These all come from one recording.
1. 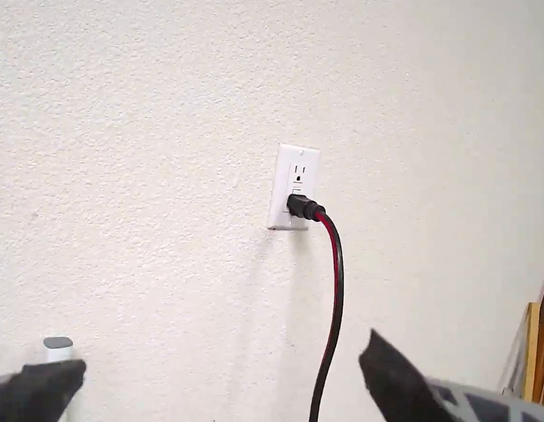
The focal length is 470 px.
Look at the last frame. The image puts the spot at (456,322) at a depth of 939 millimetres.
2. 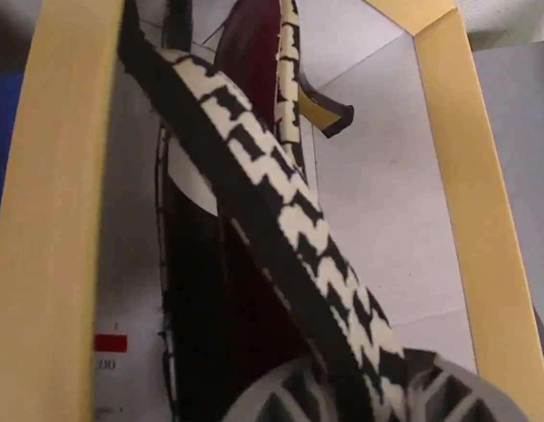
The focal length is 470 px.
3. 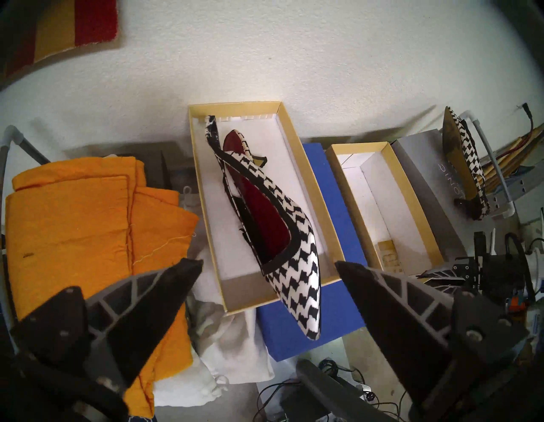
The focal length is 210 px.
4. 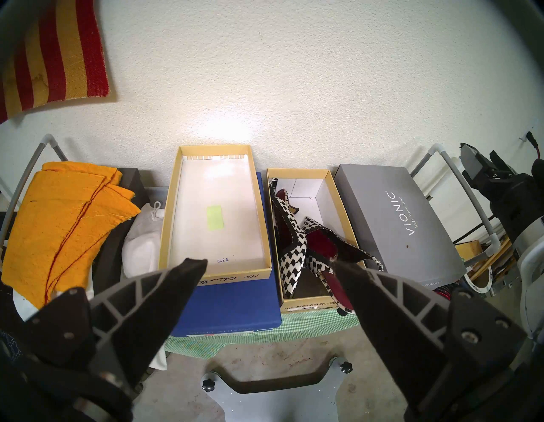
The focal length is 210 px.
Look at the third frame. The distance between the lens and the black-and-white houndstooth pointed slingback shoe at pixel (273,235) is 208 millimetres.
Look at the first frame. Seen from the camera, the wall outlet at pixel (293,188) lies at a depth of 641 millimetres.
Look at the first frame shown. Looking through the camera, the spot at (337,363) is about 758 millimetres away.
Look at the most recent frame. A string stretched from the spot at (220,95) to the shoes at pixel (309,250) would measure 317 millimetres.
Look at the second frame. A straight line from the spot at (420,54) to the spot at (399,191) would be 71 millimetres long.
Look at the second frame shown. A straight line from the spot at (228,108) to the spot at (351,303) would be 57 millimetres long.
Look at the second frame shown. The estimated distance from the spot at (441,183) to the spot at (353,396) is 121 millimetres.
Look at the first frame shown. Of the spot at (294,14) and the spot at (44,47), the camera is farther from the spot at (294,14).
